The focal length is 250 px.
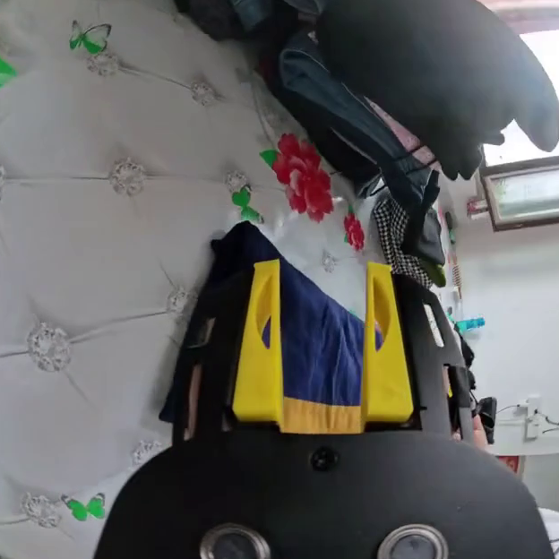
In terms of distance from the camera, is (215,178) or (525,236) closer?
(215,178)

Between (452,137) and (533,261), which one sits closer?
(452,137)

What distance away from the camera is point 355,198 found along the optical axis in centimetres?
53.5

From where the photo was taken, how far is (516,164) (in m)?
1.467

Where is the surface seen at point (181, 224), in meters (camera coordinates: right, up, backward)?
(-0.099, 0.053, -0.243)

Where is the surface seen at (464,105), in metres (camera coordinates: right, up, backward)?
(0.246, 0.244, -0.233)

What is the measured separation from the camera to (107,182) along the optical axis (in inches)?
7.42

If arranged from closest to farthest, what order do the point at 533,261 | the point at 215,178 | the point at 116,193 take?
the point at 116,193, the point at 215,178, the point at 533,261

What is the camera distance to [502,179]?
5.304 feet

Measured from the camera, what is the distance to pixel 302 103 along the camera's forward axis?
13.47 inches

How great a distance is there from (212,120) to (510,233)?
8.596 feet

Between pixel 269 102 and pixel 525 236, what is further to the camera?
pixel 525 236

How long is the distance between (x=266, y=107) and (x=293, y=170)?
112 millimetres

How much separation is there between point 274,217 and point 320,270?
0.123 meters

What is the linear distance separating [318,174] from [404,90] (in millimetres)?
213

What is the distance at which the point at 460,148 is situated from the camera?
0.307m

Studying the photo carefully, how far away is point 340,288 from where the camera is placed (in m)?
0.450

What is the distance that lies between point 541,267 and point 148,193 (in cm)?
262.1

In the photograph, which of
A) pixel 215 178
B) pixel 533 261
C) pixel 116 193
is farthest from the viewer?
pixel 533 261

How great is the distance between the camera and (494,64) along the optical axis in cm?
16.0

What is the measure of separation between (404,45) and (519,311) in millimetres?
2337

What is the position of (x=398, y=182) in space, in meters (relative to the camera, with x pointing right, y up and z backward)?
(0.239, 0.201, -0.455)

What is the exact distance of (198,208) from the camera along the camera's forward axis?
0.843ft
